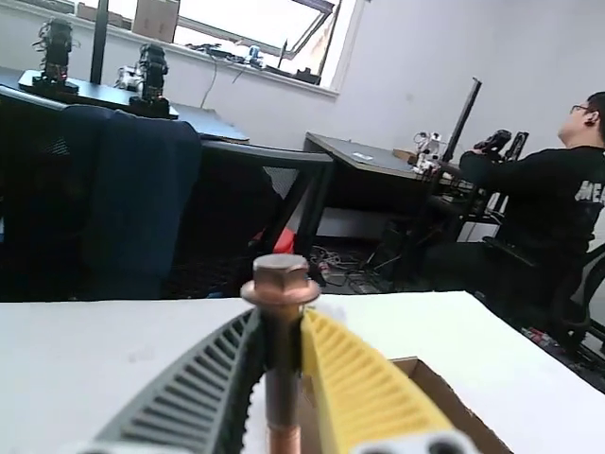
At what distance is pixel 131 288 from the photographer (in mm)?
695

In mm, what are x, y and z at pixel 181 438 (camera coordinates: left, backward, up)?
(22, -79, -38)

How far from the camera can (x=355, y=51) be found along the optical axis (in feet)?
9.574

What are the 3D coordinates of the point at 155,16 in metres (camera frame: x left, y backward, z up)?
(0.843, -2.431, 1.206)

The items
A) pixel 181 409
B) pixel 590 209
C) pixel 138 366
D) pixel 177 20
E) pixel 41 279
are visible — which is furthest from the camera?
pixel 177 20

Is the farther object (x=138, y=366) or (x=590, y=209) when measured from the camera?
(x=590, y=209)

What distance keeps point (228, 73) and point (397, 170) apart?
1.222 meters

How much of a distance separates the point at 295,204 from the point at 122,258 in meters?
0.361

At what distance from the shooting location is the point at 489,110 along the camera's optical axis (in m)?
3.367

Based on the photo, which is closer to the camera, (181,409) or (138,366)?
(181,409)

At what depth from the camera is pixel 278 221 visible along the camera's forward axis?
2.976 feet

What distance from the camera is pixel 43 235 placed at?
0.698 m

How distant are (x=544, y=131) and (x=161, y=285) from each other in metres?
3.085

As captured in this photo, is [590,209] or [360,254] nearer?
[590,209]

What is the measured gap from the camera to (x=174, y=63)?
2.573m

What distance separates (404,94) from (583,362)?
6.797ft

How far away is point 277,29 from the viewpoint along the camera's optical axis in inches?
108.90

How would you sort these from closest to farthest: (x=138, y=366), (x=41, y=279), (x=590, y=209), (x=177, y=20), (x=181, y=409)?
(x=181, y=409) < (x=138, y=366) < (x=41, y=279) < (x=590, y=209) < (x=177, y=20)

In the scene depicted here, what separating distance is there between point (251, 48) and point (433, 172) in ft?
4.606

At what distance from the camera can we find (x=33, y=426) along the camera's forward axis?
15.76 inches

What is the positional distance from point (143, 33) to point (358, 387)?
109.31 inches

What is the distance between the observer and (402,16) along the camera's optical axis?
115.34 inches

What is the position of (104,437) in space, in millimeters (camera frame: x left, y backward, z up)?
(36, -78, -38)
